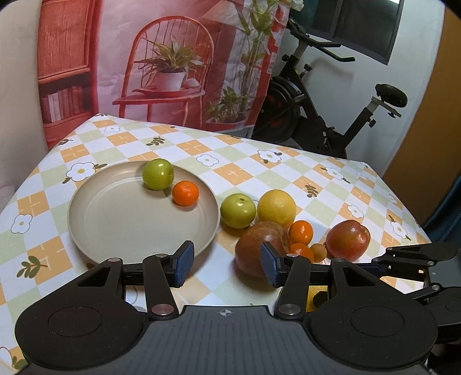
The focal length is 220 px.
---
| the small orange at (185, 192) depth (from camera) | 286 millimetres |
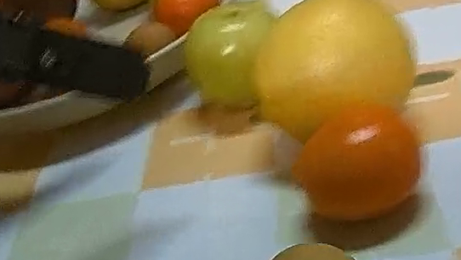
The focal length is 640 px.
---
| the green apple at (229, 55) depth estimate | 258 millimetres |
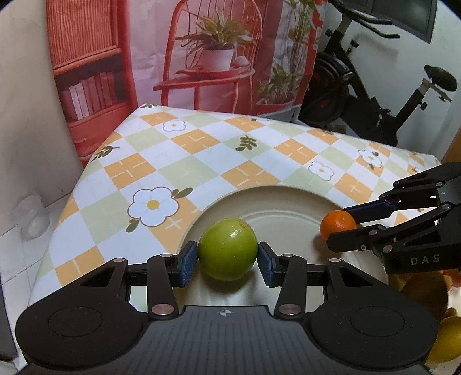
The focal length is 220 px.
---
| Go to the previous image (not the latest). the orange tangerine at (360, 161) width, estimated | 40 millimetres |
